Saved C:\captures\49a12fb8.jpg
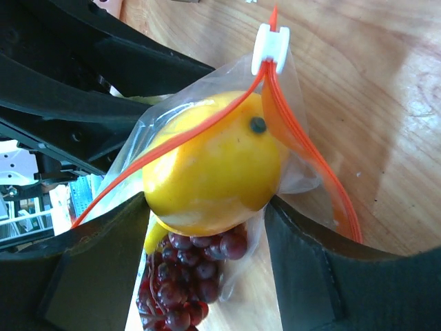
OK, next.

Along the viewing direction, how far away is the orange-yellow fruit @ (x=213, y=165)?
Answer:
About 11.0 cm.
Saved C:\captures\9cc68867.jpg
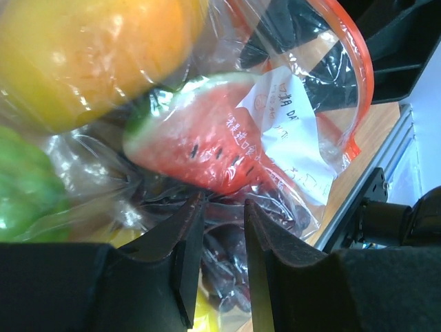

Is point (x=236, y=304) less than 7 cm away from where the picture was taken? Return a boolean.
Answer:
False
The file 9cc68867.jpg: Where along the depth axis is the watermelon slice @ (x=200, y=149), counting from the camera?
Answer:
Estimated at 13.7 cm.
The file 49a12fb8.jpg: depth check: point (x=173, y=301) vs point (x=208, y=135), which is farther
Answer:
It would be point (x=173, y=301).
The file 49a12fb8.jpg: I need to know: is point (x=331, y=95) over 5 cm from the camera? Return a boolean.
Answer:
True
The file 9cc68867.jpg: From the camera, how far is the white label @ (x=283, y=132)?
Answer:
Somewhere near 15.2 cm.
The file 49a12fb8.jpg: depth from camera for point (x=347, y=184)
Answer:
About 11.6 cm.
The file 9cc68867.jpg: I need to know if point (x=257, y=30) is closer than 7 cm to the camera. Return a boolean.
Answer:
False
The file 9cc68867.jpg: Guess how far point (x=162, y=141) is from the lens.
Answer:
About 12.8 cm from the camera.
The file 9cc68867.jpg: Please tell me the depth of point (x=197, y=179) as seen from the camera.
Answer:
The camera is 14.1 cm from point (x=197, y=179).
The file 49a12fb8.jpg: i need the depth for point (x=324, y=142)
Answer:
Approximately 12.3 cm.
